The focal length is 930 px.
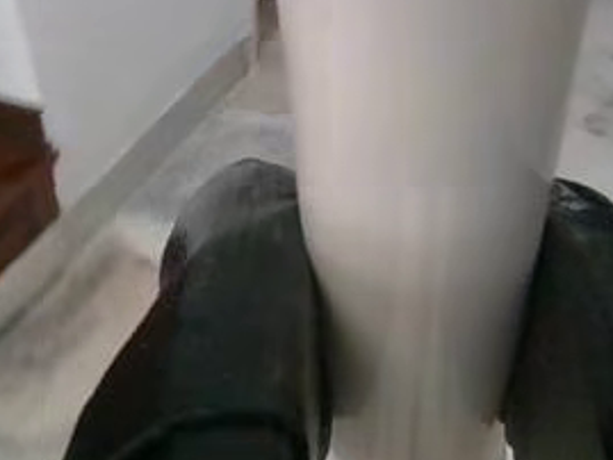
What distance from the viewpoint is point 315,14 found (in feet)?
0.206

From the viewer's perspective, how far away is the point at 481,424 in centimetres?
9.5

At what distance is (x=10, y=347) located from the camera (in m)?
1.097

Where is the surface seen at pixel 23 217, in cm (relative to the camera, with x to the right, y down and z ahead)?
(-32.2, -1.6, 108.1)

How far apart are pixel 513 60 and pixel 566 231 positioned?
2.5cm

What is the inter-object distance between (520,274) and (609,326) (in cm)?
1.1

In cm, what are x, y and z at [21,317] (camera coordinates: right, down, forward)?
(-33.4, 10.1, 112.4)

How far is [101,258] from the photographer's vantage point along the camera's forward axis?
121.8 centimetres

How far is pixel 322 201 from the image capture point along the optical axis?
0.242ft

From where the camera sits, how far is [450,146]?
67 millimetres

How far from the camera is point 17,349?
109.5cm

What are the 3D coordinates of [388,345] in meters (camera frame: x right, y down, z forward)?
(0.007, 0.010, 0.081)

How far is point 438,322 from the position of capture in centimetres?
7.9

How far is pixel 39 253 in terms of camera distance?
1.131 m
